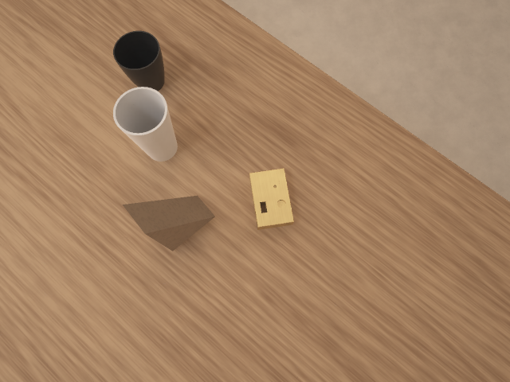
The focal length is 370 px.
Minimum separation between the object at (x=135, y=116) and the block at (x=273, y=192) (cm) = 12
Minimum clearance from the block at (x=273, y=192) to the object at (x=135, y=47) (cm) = 20
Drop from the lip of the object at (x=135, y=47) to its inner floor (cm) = 8
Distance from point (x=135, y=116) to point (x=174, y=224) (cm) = 17
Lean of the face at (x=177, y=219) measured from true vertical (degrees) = 29
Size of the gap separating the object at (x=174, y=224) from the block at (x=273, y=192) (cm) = 6
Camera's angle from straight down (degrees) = 17
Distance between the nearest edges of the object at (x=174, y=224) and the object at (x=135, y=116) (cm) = 7
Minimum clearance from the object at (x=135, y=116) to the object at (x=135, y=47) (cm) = 6
